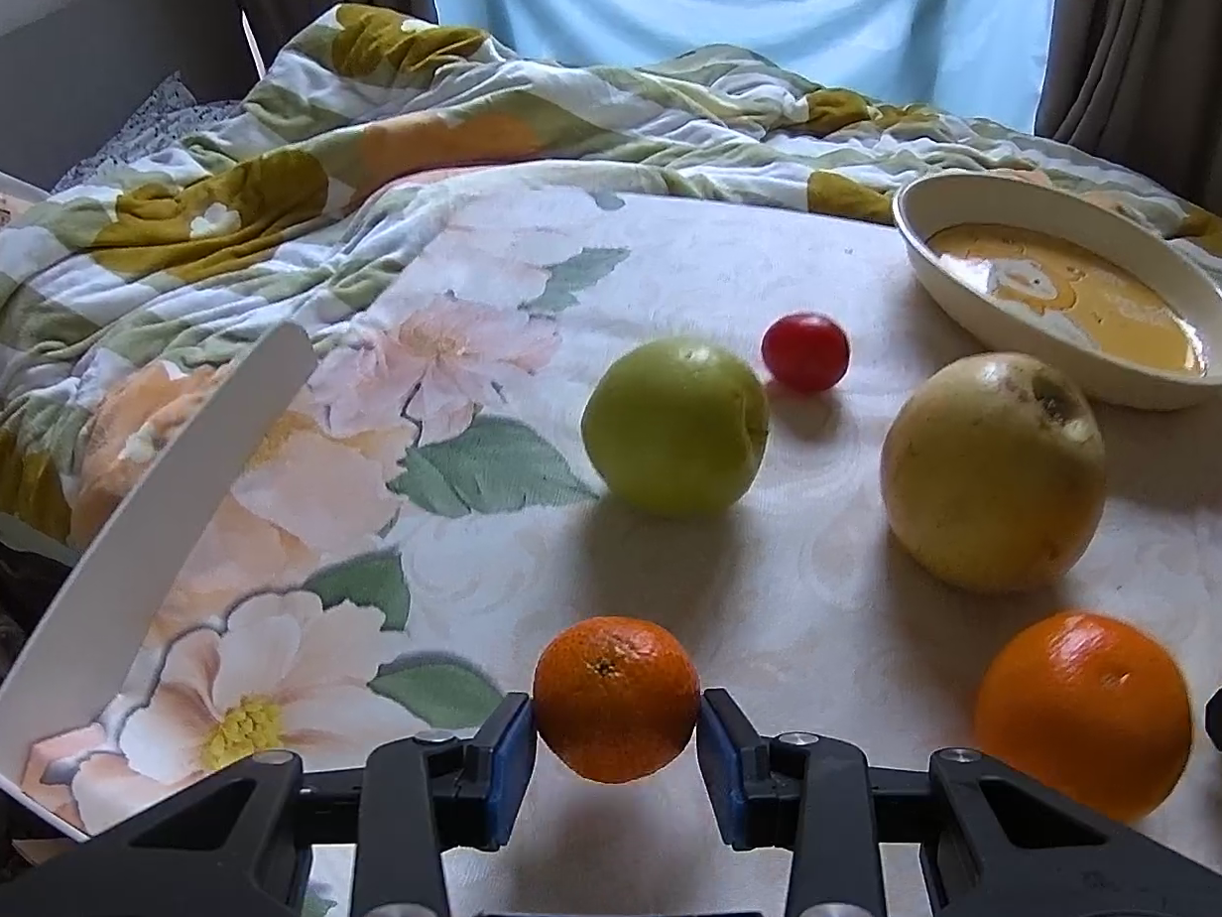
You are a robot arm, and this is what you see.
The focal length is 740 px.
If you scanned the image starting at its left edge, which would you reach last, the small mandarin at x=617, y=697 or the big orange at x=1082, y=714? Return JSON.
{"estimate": "the big orange"}
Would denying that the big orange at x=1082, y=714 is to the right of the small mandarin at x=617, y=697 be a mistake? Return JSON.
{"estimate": "yes"}
